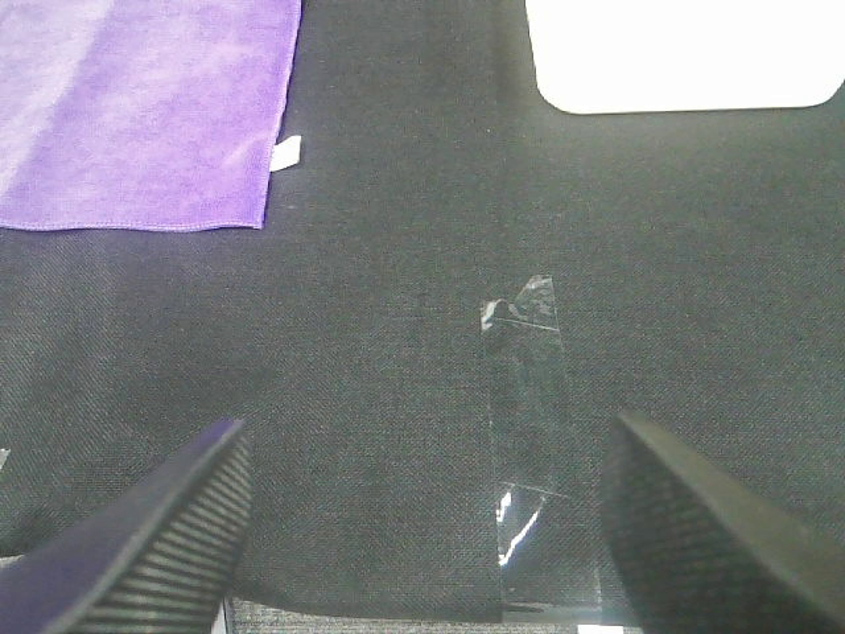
Query: For the TCP to reach the tag at x=287, y=155, what translation is needed in the TCP frame?
a. 3.3 inches right, 0.0 inches up, 13.8 inches forward
b. 3.3 inches left, 0.0 inches up, 13.8 inches forward
Result: b.
